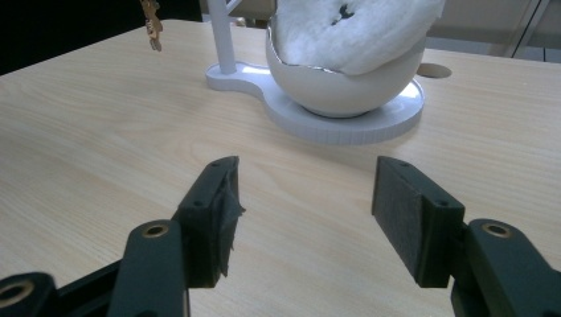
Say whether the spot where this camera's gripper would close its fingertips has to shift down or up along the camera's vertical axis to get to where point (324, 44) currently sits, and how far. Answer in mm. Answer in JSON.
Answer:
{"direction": "up", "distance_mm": 91}

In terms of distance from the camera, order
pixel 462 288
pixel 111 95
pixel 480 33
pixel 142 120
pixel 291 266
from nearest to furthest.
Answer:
1. pixel 462 288
2. pixel 291 266
3. pixel 142 120
4. pixel 111 95
5. pixel 480 33

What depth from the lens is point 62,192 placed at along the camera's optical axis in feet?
0.740

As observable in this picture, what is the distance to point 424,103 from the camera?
28.0 centimetres

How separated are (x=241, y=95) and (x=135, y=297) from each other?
30.3cm

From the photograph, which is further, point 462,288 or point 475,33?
point 475,33

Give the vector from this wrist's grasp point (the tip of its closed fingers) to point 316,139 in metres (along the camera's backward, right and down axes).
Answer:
(-0.146, 0.024, -0.024)

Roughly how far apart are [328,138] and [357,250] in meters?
0.107

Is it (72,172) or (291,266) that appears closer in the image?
(291,266)

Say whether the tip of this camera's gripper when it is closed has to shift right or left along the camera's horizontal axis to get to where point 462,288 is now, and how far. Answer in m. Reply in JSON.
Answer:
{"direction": "right", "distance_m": 0.035}

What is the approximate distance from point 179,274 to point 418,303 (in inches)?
5.72

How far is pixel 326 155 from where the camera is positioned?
24.7 cm

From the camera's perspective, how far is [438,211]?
0.070 m

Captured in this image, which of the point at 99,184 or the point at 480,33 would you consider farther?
the point at 480,33

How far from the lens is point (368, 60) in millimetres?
189

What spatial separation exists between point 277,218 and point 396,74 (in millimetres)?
137

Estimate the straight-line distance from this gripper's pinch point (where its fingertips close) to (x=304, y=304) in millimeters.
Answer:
83

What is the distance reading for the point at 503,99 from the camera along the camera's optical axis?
1.003ft

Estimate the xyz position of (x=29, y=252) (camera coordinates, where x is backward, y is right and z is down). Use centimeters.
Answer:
(-18.4, -16.1, 6.1)

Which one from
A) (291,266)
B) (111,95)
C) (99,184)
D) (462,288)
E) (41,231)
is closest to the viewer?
(462,288)

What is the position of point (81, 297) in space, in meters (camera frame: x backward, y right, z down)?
(-0.060, -0.042, 0.029)

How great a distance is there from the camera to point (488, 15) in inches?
49.29

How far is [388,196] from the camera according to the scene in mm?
95

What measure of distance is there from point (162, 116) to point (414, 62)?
0.809ft

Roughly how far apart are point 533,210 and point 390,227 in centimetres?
16.9

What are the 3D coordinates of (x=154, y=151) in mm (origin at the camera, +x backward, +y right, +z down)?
(-261, -115, -6)

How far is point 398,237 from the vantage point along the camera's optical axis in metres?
0.088
